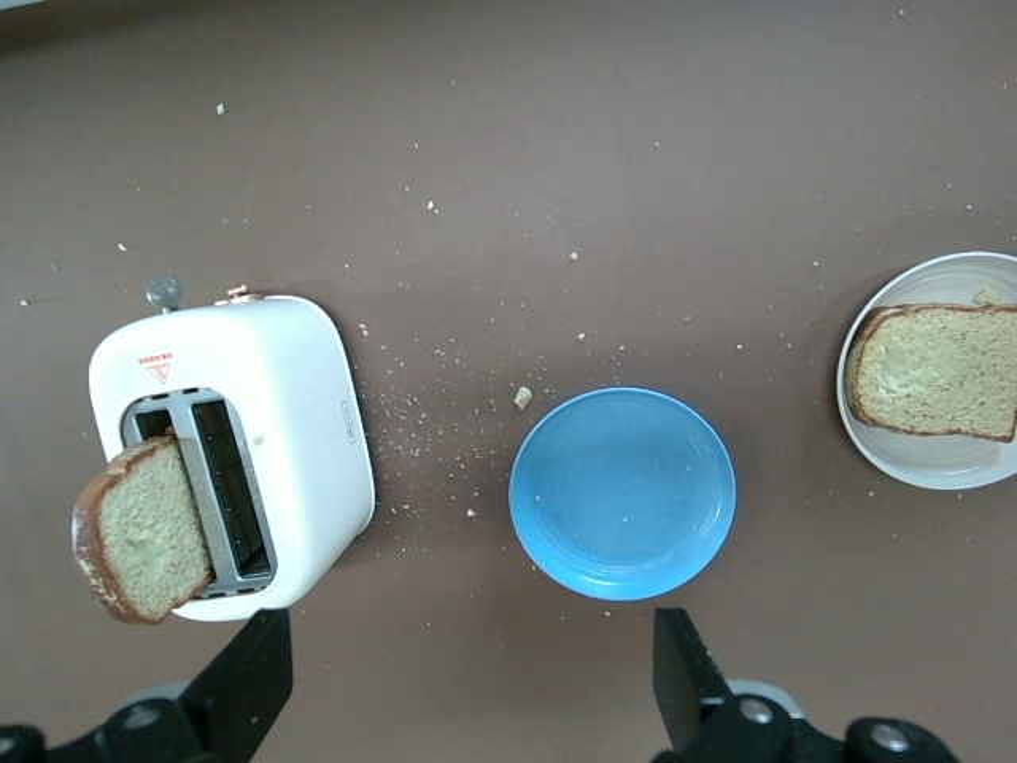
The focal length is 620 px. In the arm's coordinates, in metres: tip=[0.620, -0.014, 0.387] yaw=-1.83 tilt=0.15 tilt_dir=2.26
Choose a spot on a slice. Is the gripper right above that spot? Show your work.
Slice: pixel (135, 528)
Where the gripper would land: (541, 364)
Error right in the image: about -0.244 m
Error up in the image: about -0.066 m
Image right, in the arm's axes = (cos(yaw), sin(yaw)) = (cos(-1.83), sin(-1.83)) = (-0.256, -0.967)
Image up, in the arm's axes = (-sin(yaw), cos(yaw)) = (0.967, -0.256)
Move = error right * image right + error up * image up = -0.244 * (-0.256, -0.967) + (-0.066) * (0.967, -0.256) = (-0.001, 0.253) m
Goal = tip + move = (0.620, -0.014) + (-0.001, 0.253) = (0.619, 0.239) m
Length of the move = sqrt((-0.001)^2 + 0.253^2) = 0.253 m
Lined up (within 0.02 m)? 0.253 >= 0.02, so no
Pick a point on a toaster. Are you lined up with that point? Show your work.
Toaster: pixel (248, 380)
Where the gripper would land: (541, 364)
Error right in the image: about -0.185 m
Error up in the image: about 0.018 m (measured parallel to the ground, though from here the point appears below the landing spot)
Image right, in the arm's axes = (cos(yaw), sin(yaw)) = (cos(-1.83), sin(-1.83)) = (-0.256, -0.967)
Image up, in the arm's axes = (-sin(yaw), cos(yaw)) = (0.967, -0.256)
Move = error right * image right + error up * image up = -0.185 * (-0.256, -0.967) + 0.018 * (0.967, -0.256) = (0.065, 0.174) m
Goal = tip + move = (0.620, -0.014) + (0.065, 0.174) = (0.685, 0.160) m
Length of the move = sqrt(0.065^2 + 0.174^2) = 0.186 m
Lined up (within 0.02 m)? 0.186 >= 0.02, so no
